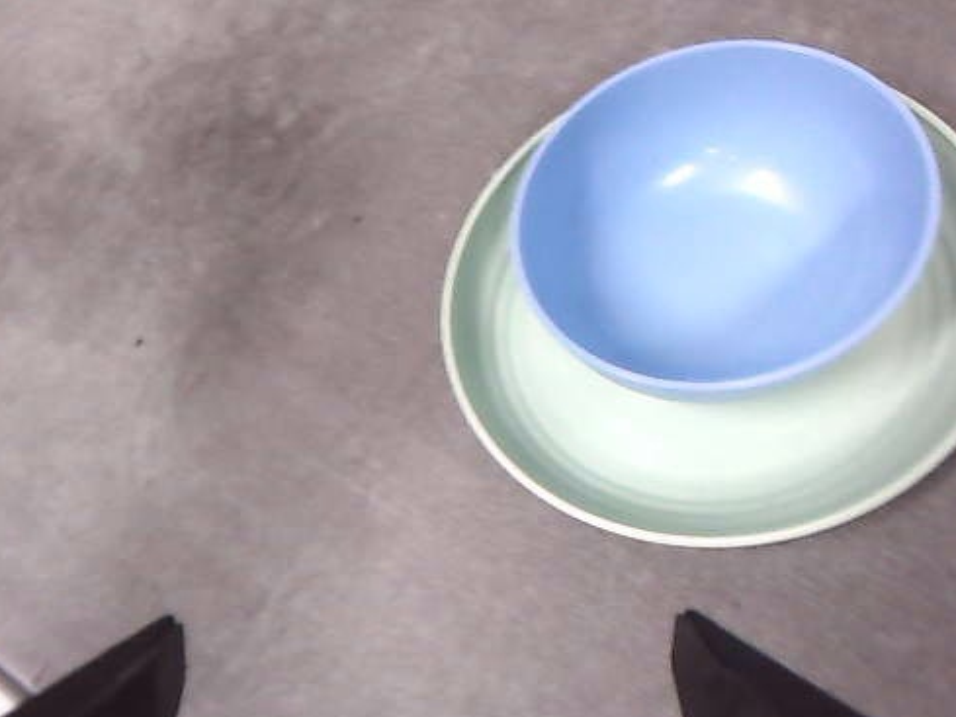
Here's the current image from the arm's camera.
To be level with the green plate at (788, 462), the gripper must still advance 185 millimeters.
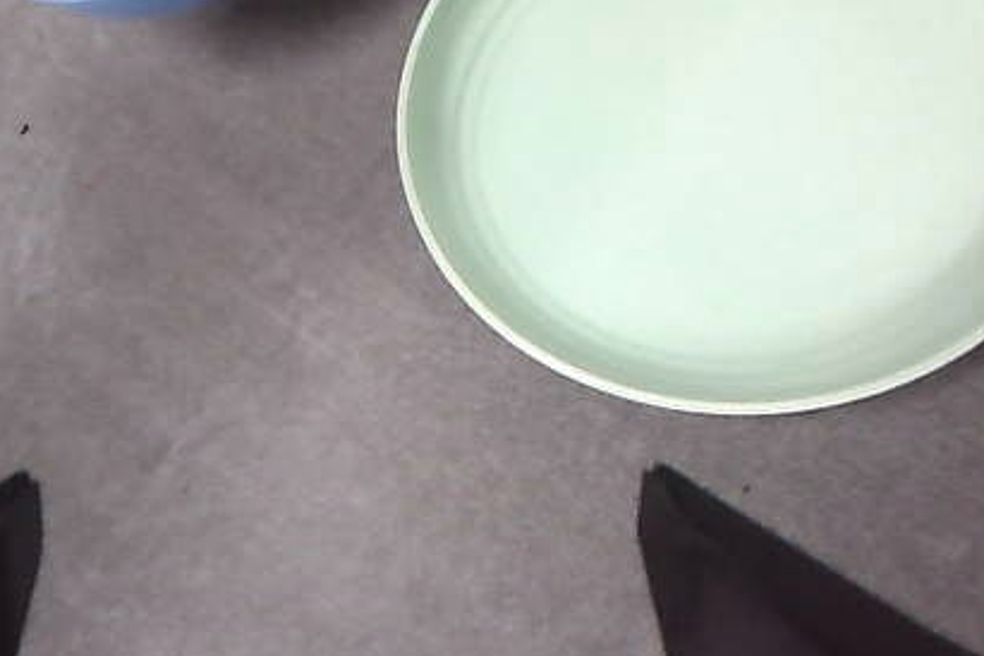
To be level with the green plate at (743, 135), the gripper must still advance 224 millimeters.
